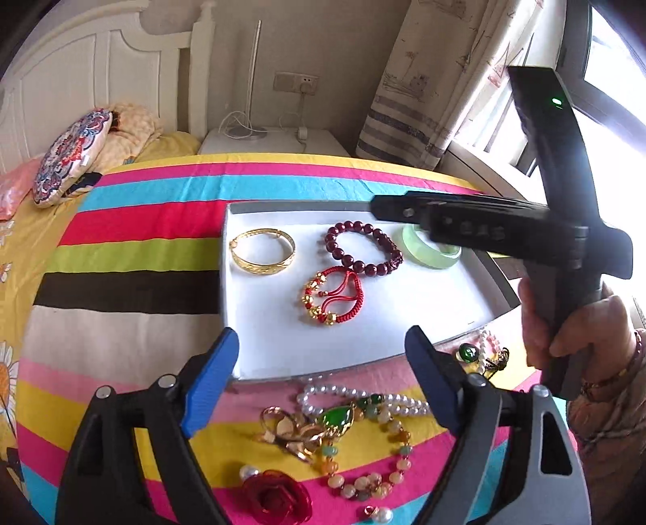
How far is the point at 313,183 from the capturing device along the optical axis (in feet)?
1.12

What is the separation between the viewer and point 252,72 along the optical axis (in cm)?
66.4

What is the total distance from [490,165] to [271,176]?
1.800 feet

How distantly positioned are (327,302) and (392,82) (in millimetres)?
795

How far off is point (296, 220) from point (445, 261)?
0.557 feet

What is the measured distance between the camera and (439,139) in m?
0.55

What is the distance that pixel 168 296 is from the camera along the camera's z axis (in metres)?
0.18

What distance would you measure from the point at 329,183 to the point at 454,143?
49.1 centimetres

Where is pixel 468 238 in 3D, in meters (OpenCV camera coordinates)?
(0.064, -0.012, 0.095)

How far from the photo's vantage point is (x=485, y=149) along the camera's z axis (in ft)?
2.09

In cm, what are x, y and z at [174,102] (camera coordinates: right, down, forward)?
(-57.0, -63.1, 68.1)

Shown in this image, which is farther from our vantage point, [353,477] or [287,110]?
[287,110]

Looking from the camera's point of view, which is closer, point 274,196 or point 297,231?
point 297,231

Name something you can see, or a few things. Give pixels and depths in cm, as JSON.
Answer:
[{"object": "striped bedspread", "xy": [133, 226], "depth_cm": 22.3}]

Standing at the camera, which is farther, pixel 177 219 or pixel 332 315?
pixel 177 219

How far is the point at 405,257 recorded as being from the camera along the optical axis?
0.871 feet

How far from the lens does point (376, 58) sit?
0.76m

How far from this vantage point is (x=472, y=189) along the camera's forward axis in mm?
492
